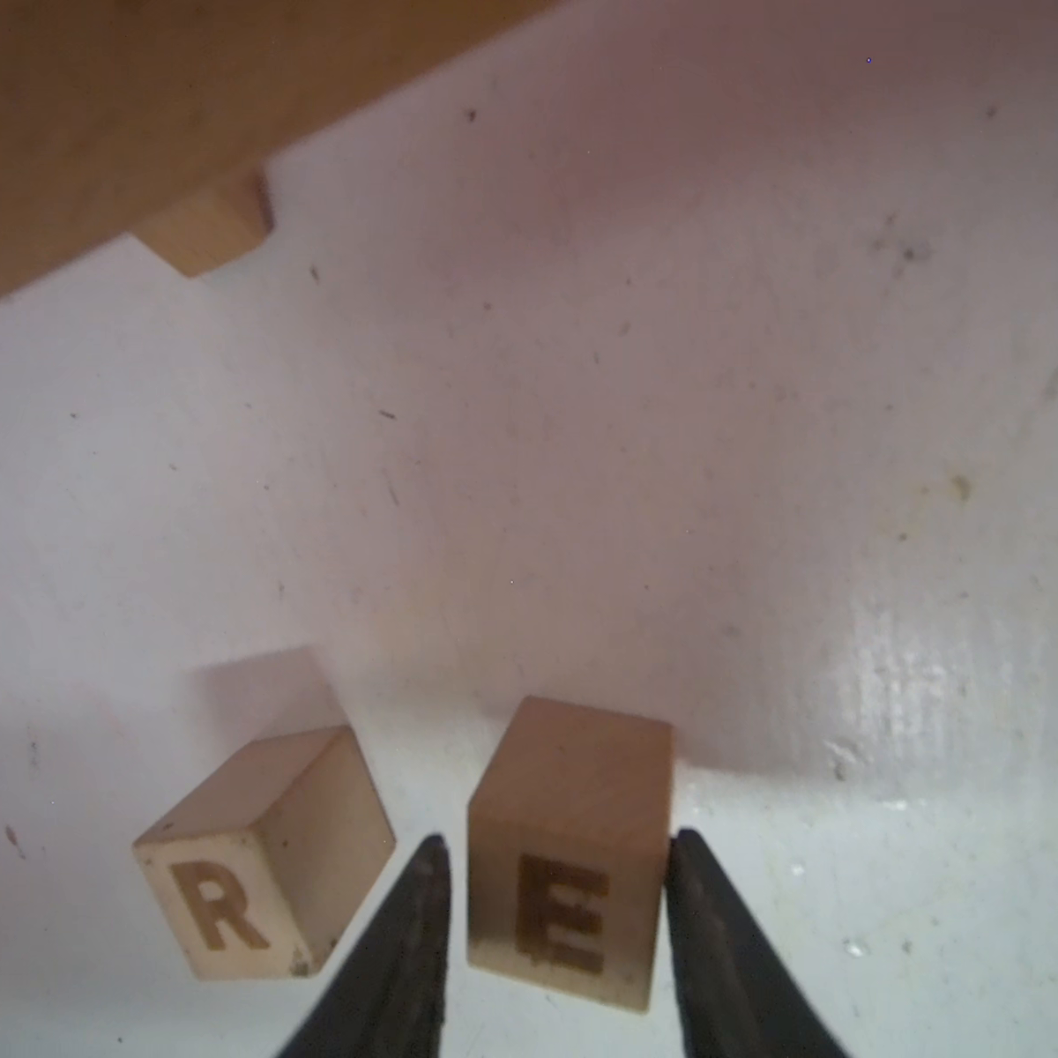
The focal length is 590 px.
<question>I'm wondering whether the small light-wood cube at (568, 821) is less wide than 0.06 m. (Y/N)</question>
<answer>Y</answer>
